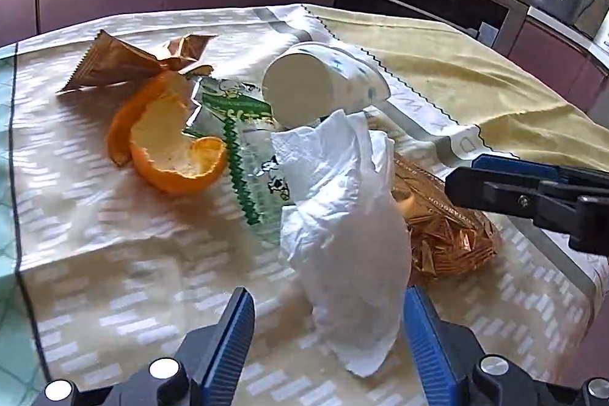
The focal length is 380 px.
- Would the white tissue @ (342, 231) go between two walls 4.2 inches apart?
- yes
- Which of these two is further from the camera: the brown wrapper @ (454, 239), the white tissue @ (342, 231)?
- the brown wrapper
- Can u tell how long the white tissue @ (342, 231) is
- ~4.2 inches
